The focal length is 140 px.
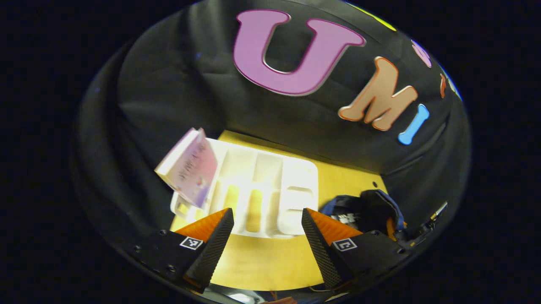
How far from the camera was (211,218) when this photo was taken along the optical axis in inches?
4.32

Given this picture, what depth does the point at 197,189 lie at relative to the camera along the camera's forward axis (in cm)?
29.6

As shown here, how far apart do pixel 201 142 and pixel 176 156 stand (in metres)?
0.091

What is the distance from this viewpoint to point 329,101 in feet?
1.199

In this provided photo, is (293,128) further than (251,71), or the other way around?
(293,128)

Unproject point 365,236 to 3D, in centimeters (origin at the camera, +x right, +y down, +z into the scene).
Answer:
(6.8, 6.6, 6.1)

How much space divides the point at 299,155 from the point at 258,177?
12.19 inches

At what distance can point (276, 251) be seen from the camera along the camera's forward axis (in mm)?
323

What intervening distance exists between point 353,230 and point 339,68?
40.3 centimetres

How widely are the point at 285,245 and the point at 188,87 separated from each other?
691mm

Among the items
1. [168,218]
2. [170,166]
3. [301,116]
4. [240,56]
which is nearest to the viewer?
[170,166]

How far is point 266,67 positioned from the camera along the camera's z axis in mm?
294

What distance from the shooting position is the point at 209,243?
68mm

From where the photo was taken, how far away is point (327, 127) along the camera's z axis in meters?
0.466

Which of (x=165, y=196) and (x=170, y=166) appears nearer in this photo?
(x=170, y=166)

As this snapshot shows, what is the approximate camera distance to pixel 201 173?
0.315 metres

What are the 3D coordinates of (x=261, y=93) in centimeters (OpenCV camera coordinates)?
(-2.7, -21.7, 38.4)

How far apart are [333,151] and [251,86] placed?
0.488 m

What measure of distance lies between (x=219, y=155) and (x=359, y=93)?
480mm

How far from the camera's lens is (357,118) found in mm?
391

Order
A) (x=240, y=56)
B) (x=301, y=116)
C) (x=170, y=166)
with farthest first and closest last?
(x=301, y=116)
(x=240, y=56)
(x=170, y=166)

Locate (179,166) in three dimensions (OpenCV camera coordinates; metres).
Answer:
(-0.182, 0.026, 0.228)

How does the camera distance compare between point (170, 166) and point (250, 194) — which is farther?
point (250, 194)
